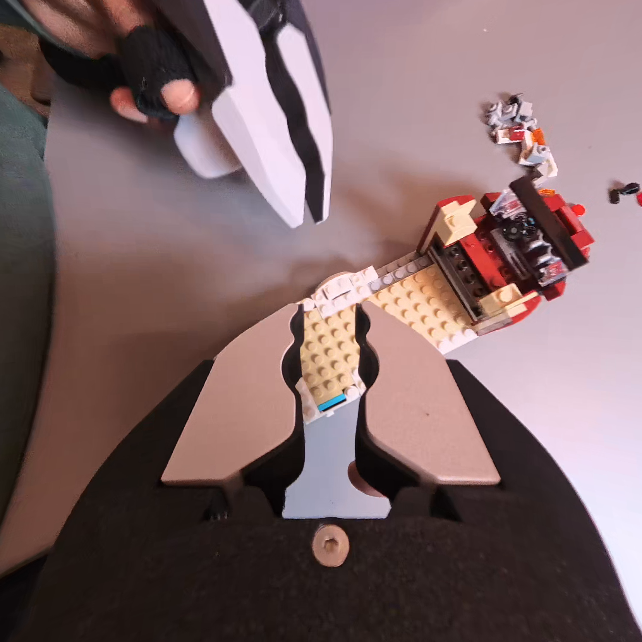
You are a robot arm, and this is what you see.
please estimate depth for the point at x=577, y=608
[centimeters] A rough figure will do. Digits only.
4

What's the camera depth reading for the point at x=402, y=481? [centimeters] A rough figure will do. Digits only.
7

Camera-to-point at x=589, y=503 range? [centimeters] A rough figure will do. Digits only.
16

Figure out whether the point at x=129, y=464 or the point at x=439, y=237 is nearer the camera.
point at x=129, y=464

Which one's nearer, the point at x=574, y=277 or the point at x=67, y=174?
point at x=574, y=277

